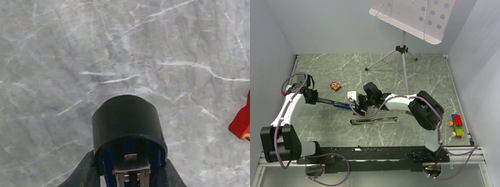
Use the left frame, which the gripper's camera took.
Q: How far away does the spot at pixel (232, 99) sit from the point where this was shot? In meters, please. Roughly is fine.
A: approximately 0.28 m
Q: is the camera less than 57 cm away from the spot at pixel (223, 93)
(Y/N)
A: Y
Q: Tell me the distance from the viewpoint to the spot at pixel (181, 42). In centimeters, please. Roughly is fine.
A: approximately 24 cm
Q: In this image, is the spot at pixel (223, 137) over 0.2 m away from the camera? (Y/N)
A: Y
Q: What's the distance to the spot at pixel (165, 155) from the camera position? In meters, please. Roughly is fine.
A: approximately 0.13 m
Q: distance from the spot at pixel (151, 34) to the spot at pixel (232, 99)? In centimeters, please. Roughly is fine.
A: approximately 10 cm
